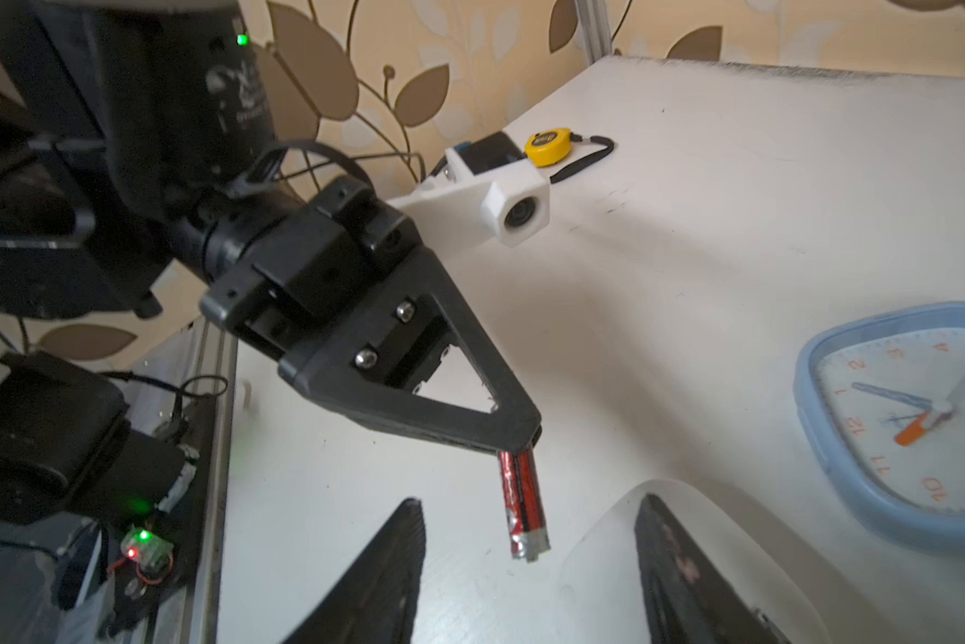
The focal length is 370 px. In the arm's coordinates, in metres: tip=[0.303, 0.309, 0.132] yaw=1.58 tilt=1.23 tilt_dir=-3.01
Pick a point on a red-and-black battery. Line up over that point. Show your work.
Red-and-black battery: pixel (523, 502)
Spot straight below the gripper: (591, 581)
Offset right in the image ≈ -0.011 m
Offset up in the image ≈ 0.014 m
Image right, in the arm's axes = (cos(yaw), sin(yaw)) = (cos(1.58), sin(1.58)) = (-0.009, 1.000)
Image up, in the arm's axes = (-sin(yaw), cos(yaw)) = (-1.000, -0.009)
Move = offset right × image right + offset up × image up = -0.011 × (-0.009, 1.000) + 0.014 × (-1.000, -0.009) = (-0.014, -0.011) m
Goal = tip + move = (0.303, 0.309) + (-0.014, -0.011) = (0.289, 0.298) m
Length of the move = √((-0.014)² + (-0.011)²) = 0.018 m
Lined up to begin with (within 0.02 m)? 0.018 < 0.02, so yes
